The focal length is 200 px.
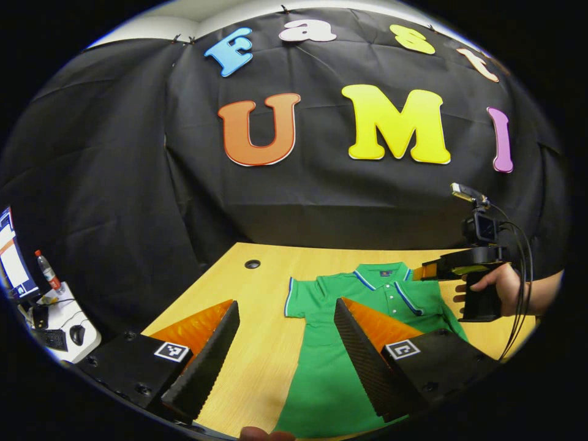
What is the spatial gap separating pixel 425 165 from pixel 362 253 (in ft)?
1.298

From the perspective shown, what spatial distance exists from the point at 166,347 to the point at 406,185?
2.147ft

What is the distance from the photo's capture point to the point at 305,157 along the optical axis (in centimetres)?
59.4

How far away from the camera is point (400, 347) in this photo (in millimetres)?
63

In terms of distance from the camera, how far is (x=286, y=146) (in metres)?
0.598

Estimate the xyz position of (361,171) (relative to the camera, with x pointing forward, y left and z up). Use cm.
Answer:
(55.7, -20.5, 16.9)

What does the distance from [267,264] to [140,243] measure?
0.531m

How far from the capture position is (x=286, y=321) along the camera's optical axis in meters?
0.369

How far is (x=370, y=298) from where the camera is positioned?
406mm

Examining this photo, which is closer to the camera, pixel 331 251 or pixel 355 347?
pixel 355 347

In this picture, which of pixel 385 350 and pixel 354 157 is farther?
pixel 354 157

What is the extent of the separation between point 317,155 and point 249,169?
240 millimetres

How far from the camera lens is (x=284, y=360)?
10.52 inches

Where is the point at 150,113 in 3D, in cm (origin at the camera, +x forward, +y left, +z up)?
(51.1, 57.4, 50.0)

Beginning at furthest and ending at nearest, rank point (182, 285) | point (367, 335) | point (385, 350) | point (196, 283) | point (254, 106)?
point (182, 285)
point (254, 106)
point (196, 283)
point (367, 335)
point (385, 350)

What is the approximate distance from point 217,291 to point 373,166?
611 mm

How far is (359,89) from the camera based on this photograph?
1.501 feet

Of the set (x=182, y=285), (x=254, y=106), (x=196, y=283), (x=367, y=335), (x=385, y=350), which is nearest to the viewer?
(x=385, y=350)

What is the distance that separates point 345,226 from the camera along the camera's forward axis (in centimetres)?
63.7

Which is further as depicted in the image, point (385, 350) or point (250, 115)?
point (250, 115)

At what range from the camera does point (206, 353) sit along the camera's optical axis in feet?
0.222

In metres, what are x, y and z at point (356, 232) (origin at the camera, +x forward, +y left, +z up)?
(0.636, -0.212, -0.045)

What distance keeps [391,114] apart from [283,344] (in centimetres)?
72.9
